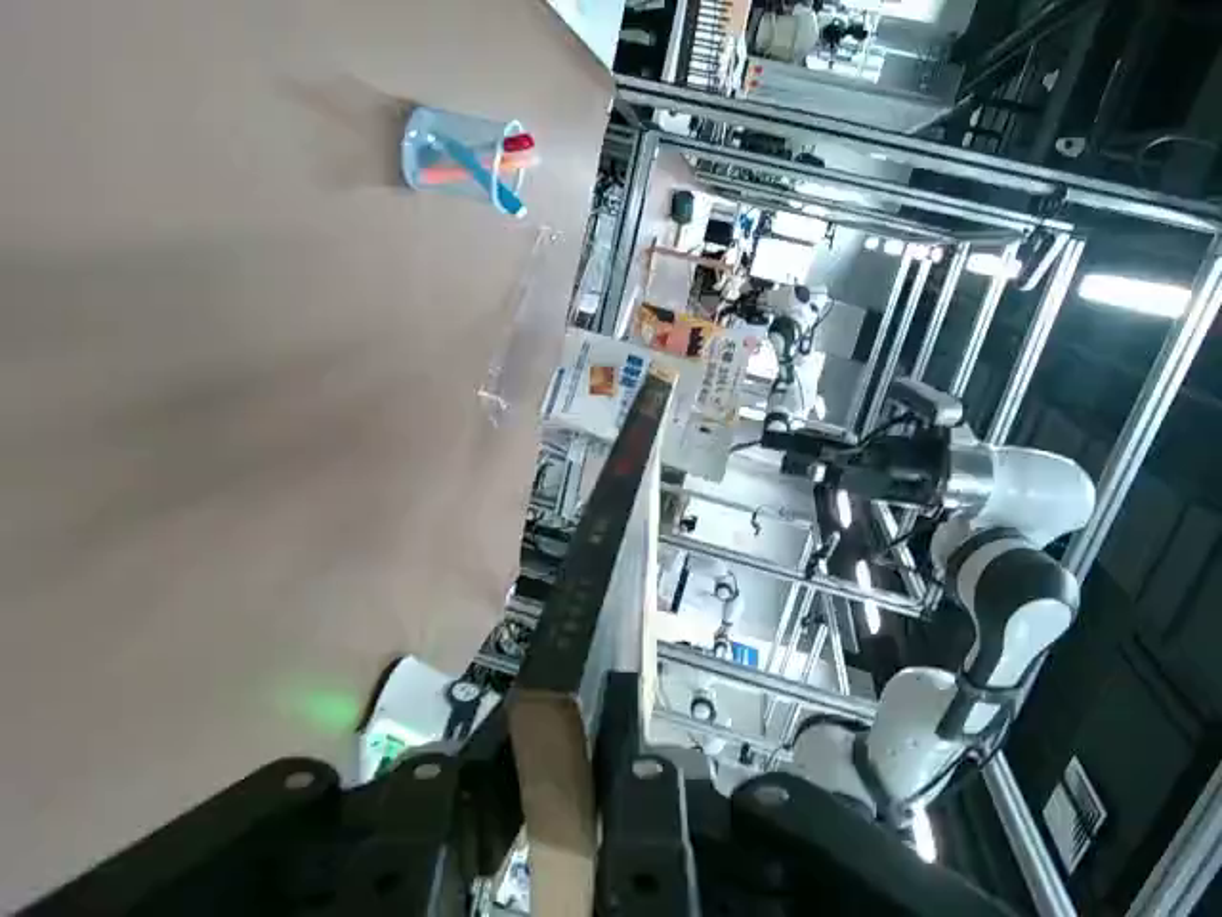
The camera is 36.7 centimetres above the table.
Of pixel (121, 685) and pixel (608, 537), pixel (608, 537) is higher.
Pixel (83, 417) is 0.0 centimetres above the table.
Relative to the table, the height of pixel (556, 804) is 35.9 centimetres.
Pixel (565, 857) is 36.2 centimetres above the table.
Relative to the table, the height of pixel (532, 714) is 35.2 centimetres.
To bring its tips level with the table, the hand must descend 35.5 centimetres.
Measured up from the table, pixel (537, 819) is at 35.6 centimetres.
